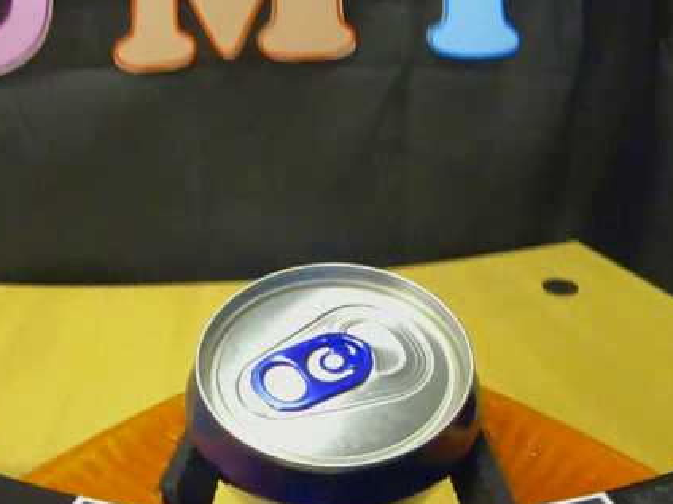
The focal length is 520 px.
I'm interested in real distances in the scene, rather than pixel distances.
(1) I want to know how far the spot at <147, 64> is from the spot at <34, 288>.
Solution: 37.2 cm
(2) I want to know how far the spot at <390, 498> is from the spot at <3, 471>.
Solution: 36.9 cm
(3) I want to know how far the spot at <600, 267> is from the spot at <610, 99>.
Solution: 34.3 cm
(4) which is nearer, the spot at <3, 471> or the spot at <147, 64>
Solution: The spot at <3, 471>
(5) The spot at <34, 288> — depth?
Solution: 57.0 cm
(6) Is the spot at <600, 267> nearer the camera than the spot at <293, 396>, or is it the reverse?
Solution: The spot at <293, 396>
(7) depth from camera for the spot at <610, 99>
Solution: 72.4 cm
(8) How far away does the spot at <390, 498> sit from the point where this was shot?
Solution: 10.1 cm
